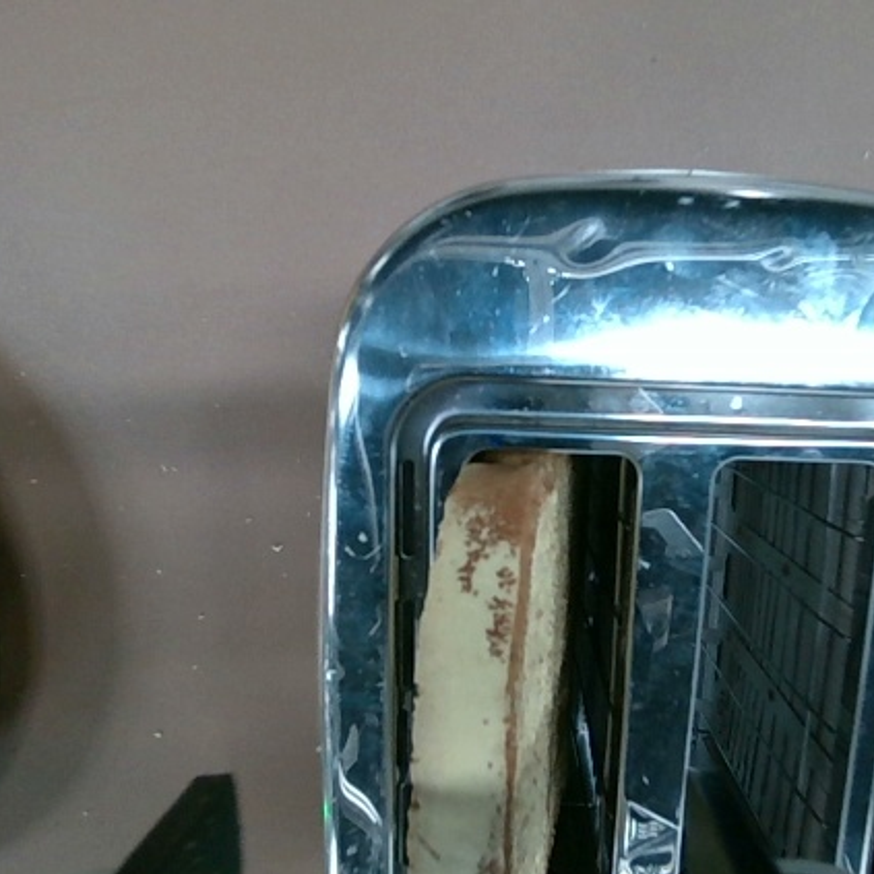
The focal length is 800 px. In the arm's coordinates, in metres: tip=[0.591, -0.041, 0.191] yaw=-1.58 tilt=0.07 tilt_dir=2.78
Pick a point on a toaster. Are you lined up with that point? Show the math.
Toaster: at (773, 370)
Where the gripper would land: (462, 790)
Error right in the image: about 0.063 m
Error up in the image: about 0.084 m
Image right, in the arm's axes = (cos(yaw), sin(yaw)) = (cos(-1.58), sin(-1.58)) = (-0.009, -1.000)
Image up, in the arm's axes = (-sin(yaw), cos(yaw)) = (1.000, -0.009)
Move = error right * image right + error up * image up = 0.063 * (-0.009, -1.000) + 0.084 * (1.000, -0.009) = (0.083, -0.064) m
Target = tip + move = (0.591, -0.041) + (0.083, -0.064) = (0.674, -0.105) m
Length of the move = sqrt(0.083^2 + (-0.064)^2) = 0.105 m
Lined up (within 0.02 m)? 0.105 >= 0.02, so no
